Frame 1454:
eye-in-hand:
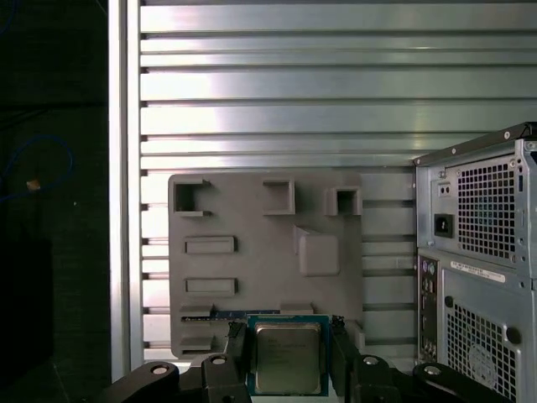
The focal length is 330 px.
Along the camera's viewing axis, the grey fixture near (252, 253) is 15 inches out.
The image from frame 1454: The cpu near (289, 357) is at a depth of 6 inches.
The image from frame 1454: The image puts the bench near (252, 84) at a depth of 15 inches.
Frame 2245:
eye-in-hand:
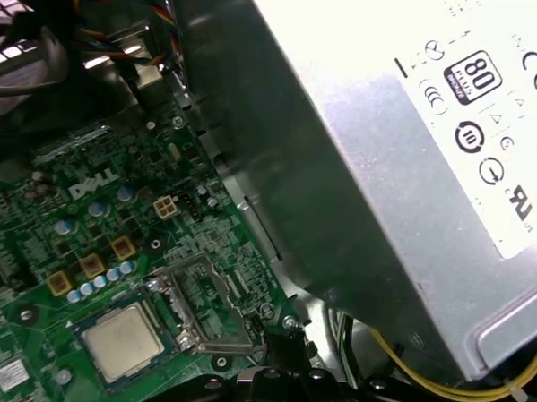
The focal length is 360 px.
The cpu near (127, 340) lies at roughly 7 inches from the camera.
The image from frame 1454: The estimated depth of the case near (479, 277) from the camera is 10 inches.
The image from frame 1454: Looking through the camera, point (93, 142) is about 48 inches away.
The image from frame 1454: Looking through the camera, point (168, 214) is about 15 inches away.
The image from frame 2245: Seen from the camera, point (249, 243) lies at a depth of 8 inches.
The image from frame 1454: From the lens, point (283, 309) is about 14 inches away.
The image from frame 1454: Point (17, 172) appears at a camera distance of 48 inches.
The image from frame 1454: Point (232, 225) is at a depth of 15 inches.
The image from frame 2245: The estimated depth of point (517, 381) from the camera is 6 inches.
